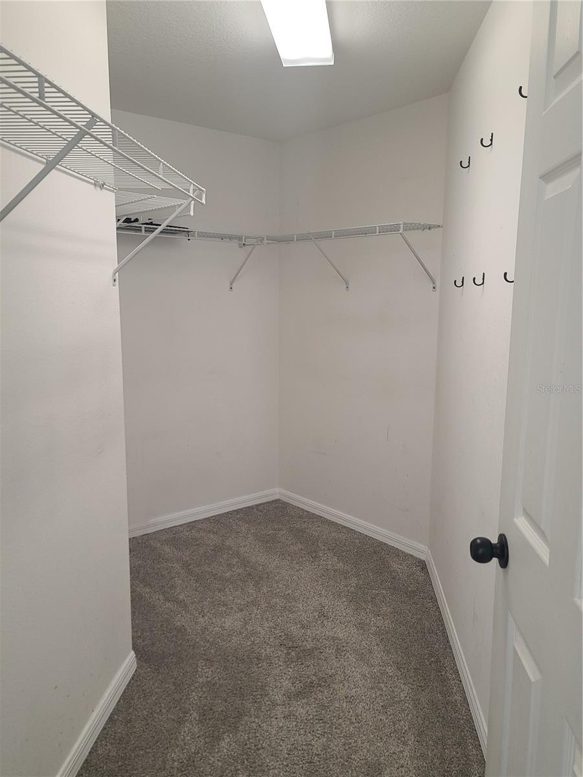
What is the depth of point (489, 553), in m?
1.084
